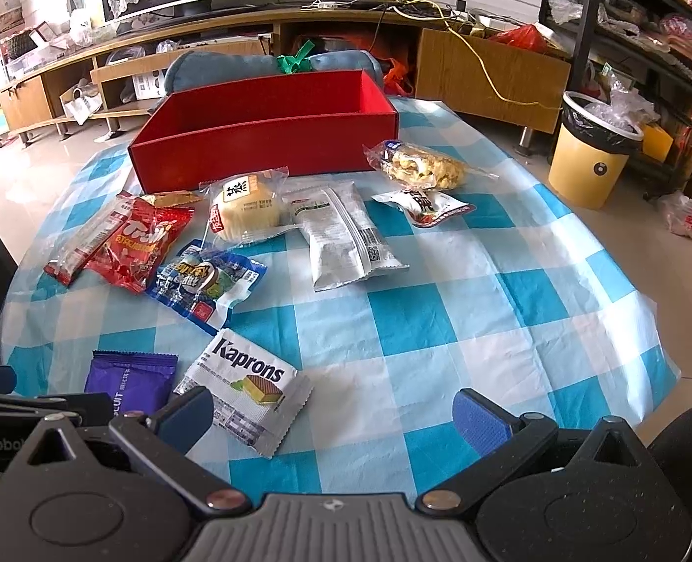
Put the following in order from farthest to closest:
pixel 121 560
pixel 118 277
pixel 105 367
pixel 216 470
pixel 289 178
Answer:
pixel 289 178 > pixel 118 277 > pixel 105 367 > pixel 216 470 > pixel 121 560

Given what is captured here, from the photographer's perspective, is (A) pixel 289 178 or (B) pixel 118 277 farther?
(A) pixel 289 178

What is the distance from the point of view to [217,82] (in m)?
0.471

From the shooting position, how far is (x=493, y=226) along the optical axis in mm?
336

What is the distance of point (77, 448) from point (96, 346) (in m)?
0.239

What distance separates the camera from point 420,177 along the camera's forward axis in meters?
0.333

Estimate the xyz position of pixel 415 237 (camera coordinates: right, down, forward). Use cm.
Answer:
(6.1, -3.8, 32.0)

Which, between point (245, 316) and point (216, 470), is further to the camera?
point (245, 316)

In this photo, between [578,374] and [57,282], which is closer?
[578,374]

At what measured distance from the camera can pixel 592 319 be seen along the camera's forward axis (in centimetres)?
26.8

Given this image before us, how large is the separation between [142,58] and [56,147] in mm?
710

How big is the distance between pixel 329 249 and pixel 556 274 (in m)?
0.208

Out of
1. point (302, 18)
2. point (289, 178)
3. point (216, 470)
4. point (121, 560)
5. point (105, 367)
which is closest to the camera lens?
point (121, 560)

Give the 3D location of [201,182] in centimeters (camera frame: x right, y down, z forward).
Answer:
(-14.0, -9.9, 33.2)

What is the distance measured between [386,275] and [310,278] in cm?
6.0

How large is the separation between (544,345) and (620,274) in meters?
0.124

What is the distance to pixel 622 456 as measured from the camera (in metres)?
0.064

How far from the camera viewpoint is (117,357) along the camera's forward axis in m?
0.234

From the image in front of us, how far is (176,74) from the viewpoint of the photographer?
17.88 inches

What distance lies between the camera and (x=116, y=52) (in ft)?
2.968

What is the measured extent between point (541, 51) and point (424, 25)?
1.075ft

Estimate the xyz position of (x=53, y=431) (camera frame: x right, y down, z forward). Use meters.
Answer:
(-0.070, 0.035, 0.062)

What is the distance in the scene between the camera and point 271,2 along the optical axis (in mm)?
1079
